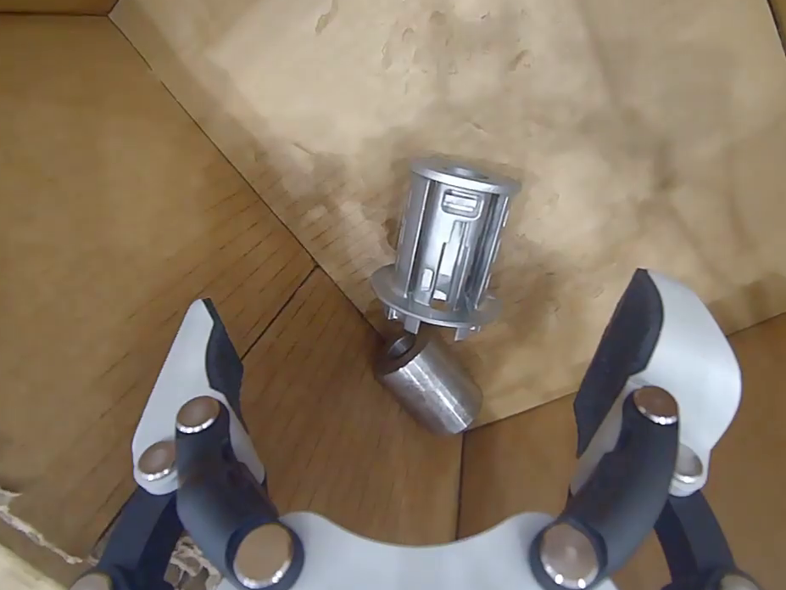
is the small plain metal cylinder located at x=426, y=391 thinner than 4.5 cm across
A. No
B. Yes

B

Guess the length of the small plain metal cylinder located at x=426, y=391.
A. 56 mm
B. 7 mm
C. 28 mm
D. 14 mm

A

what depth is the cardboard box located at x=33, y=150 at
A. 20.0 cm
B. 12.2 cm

B

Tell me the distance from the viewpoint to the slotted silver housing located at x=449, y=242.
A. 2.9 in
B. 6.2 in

B

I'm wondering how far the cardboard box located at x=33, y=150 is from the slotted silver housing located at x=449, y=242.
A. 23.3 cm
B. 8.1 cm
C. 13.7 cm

C

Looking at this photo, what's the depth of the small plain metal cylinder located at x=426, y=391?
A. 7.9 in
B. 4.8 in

A

